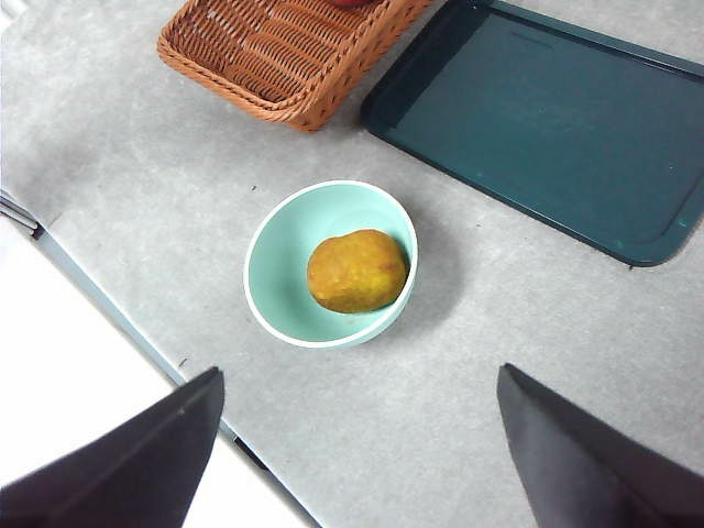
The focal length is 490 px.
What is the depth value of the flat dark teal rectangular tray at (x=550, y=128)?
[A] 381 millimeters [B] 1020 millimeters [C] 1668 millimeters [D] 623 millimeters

A

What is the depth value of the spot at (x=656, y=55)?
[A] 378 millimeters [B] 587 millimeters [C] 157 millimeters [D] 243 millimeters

A

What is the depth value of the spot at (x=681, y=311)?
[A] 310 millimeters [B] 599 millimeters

A

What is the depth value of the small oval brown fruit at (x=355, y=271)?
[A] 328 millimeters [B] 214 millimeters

A

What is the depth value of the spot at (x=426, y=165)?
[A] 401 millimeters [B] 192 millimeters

A

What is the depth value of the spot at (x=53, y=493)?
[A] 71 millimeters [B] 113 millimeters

A

